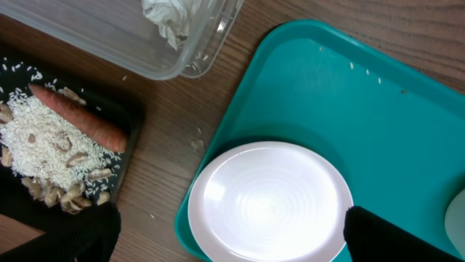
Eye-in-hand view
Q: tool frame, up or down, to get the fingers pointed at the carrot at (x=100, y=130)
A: Down
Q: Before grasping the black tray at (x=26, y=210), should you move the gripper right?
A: No
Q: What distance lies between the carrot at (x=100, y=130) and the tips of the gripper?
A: 213mm
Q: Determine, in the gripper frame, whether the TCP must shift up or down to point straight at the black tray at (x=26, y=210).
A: Down
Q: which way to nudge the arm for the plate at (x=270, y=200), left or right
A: Right
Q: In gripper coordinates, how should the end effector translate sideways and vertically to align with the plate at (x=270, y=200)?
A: Right 45mm / down 128mm
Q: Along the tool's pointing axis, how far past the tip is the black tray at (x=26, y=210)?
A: 157mm
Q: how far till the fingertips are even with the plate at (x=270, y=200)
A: 150mm
